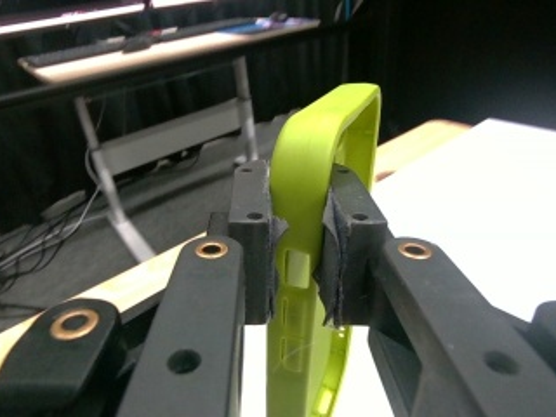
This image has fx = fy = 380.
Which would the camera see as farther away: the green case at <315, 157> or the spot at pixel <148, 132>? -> spot at pixel <148, 132>
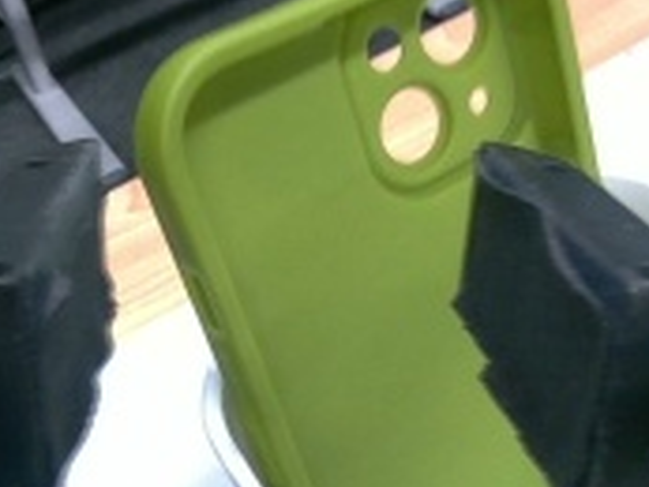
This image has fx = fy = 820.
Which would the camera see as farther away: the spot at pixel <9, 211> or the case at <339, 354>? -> case at <339, 354>
